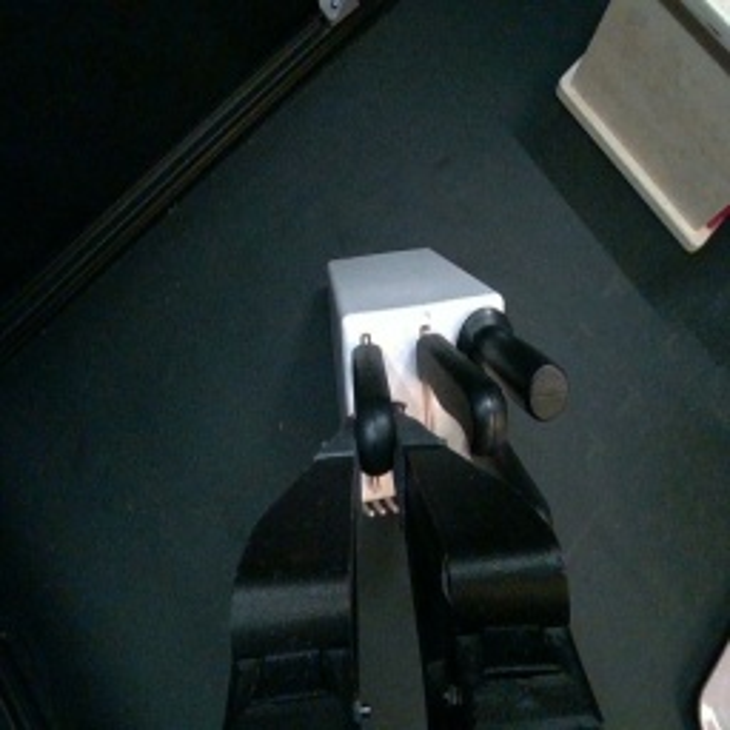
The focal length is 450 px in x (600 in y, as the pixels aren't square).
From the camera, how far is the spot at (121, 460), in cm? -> 29.9 centimetres
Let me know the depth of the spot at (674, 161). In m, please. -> 0.321 metres
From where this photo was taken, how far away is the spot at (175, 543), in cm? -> 29.0 centimetres
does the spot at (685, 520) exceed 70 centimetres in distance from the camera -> no
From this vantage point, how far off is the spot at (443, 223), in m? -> 0.339 metres
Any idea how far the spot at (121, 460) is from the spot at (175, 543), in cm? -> 5.7 centimetres
